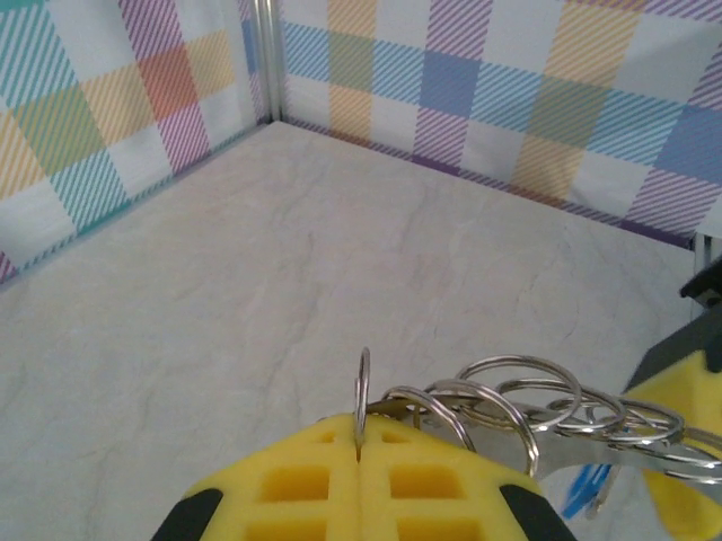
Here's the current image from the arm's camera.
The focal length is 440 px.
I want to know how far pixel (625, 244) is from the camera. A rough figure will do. 0.60 meters
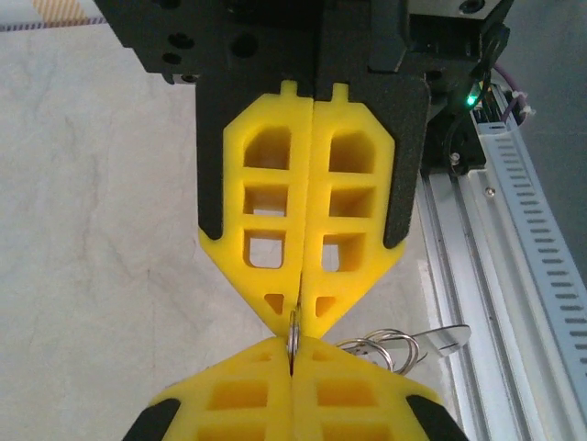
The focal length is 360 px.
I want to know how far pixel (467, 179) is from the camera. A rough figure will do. 0.39 meters
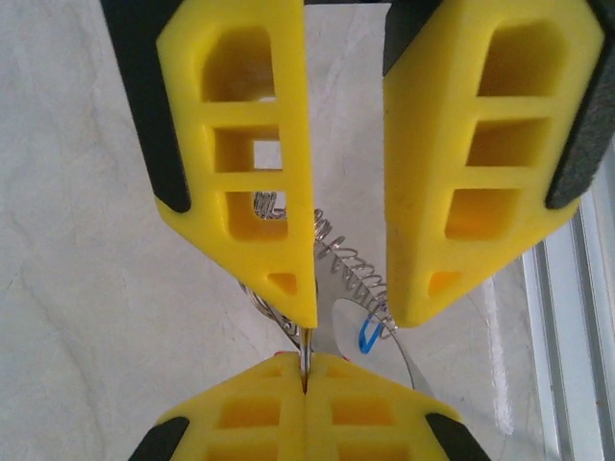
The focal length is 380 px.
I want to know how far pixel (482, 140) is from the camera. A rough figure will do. 0.07 meters
